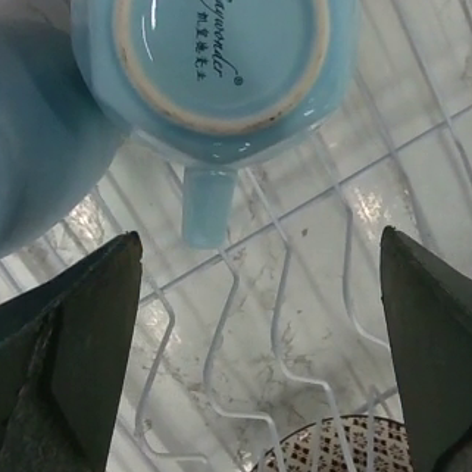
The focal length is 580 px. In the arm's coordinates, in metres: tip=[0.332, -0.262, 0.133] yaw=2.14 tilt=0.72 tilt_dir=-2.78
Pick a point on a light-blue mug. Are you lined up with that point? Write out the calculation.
Light-blue mug: at (221, 25)
Going straight down, the gripper lands at: (216, 168)
Offset right in the picture ≈ -0.010 m
Offset up in the picture ≈ 0.054 m
Picture right, in the arm's axes = (cos(yaw), sin(yaw)) = (cos(2.14), sin(2.14)) = (-0.539, 0.842)
Picture up, in the arm's axes = (-sin(yaw), cos(yaw)) = (-0.842, -0.539)
Move = offset right × picture right + offset up × picture up = -0.010 × (-0.539, 0.842) + 0.054 × (-0.842, -0.539) = (-0.040, -0.038) m
Goal = tip + move = (0.332, -0.262) + (-0.040, -0.038) = (0.292, -0.300) m
Distance to move = √((-0.040)² + (-0.038)²) = 0.055 m
Lined up (within 0.02 m)? 0.055 ≥ 0.02, so no
